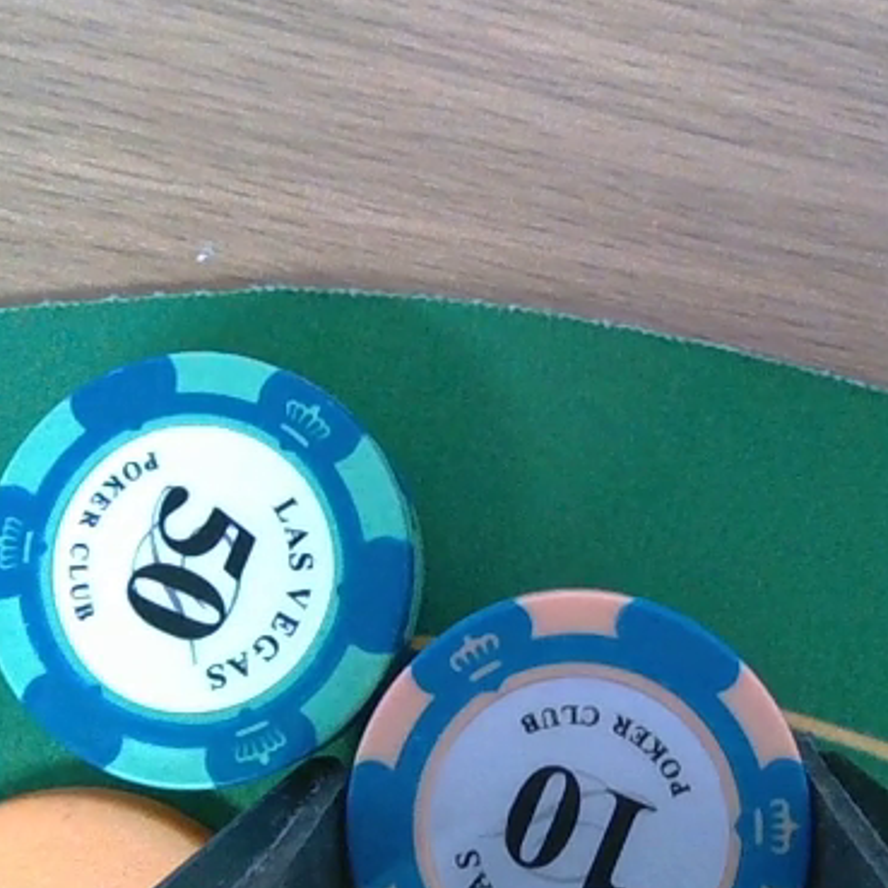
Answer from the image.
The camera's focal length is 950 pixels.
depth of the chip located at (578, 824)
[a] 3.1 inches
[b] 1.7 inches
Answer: [a] 3.1 inches
